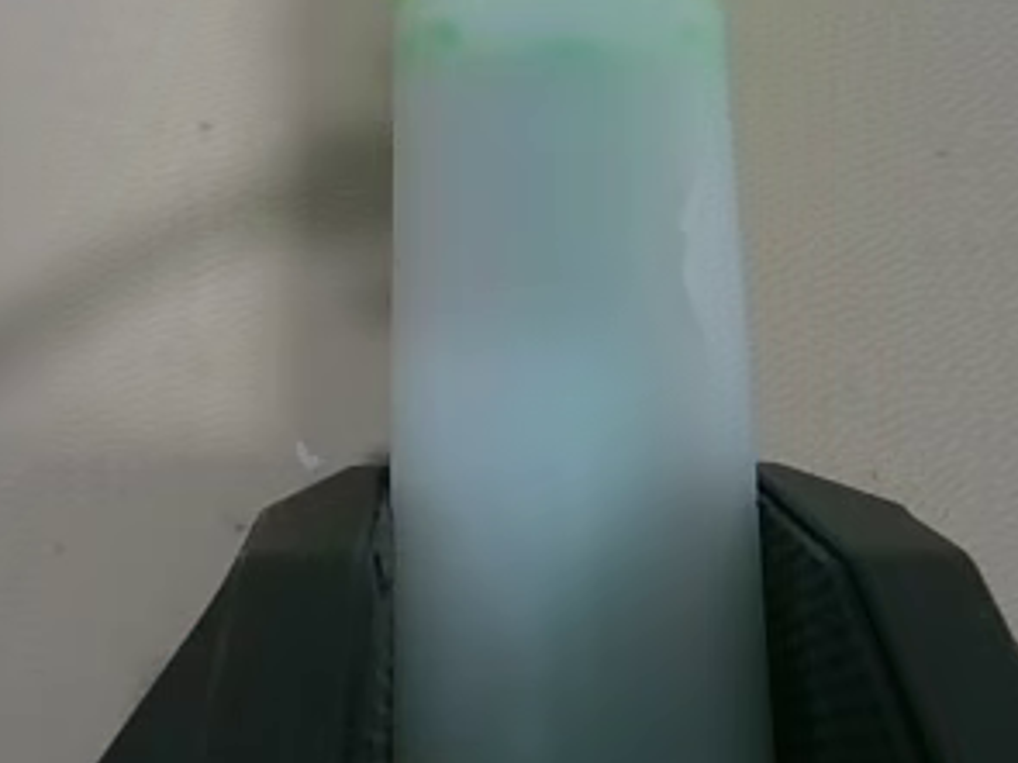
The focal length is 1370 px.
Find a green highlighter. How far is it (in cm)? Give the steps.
Pixel: (560, 467)
Edges: (395, 388), (747, 388)
Span in pixels = 747 - 395 = 352 px
True span ≈ 2.4 cm
Depth = focal length · true span / span in pixels = 1370 · 2.4 / 352 = 9.3 cm
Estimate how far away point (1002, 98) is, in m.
0.11
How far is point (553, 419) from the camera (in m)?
0.09
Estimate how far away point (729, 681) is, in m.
0.09
